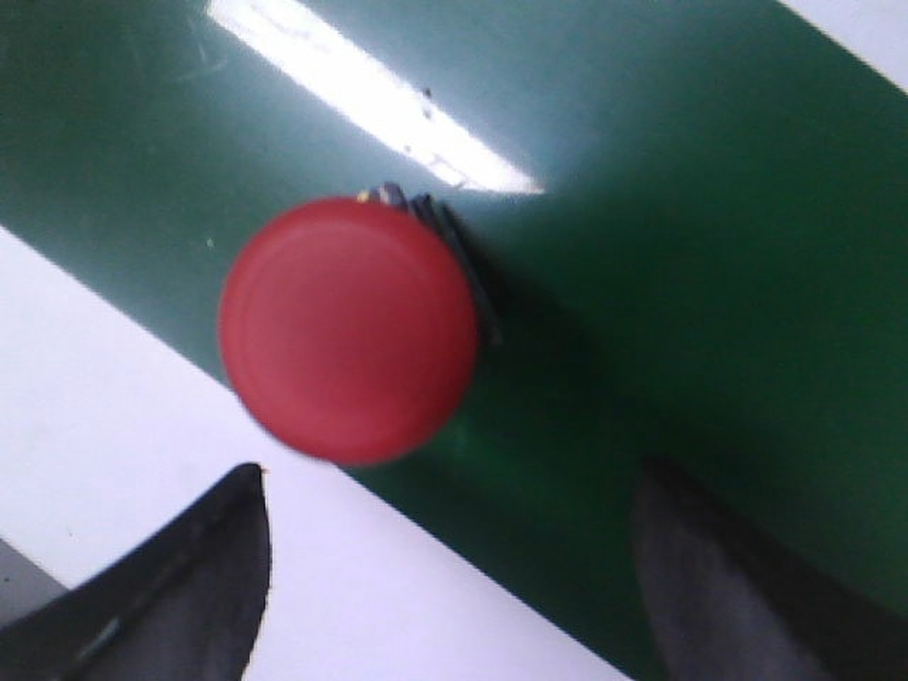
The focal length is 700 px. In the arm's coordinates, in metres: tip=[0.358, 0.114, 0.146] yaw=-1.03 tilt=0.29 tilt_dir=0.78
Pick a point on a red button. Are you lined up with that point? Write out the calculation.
Red button: at (348, 334)
Going straight down, the gripper lands at: (482, 429)
Gap right in the picture: about -0.015 m
Gap up in the picture: about 0.033 m
Picture right, in the arm's axes = (cos(yaw), sin(yaw)) = (cos(-1.03), sin(-1.03)) = (0.515, -0.857)
Picture up, in the arm's axes = (-sin(yaw), cos(yaw)) = (0.857, 0.515)
Move = gap right * picture right + gap up * picture up = -0.015 * (0.515, -0.857) + 0.033 * (0.857, 0.515) = (0.021, 0.030) m
Target = tip + move = (0.358, 0.114) + (0.021, 0.030) = (0.379, 0.144) m
Length of the move = sqrt(0.021^2 + 0.030^2) = 0.037 m
Lined up (within 0.02 m)? 0.037 >= 0.02, so no
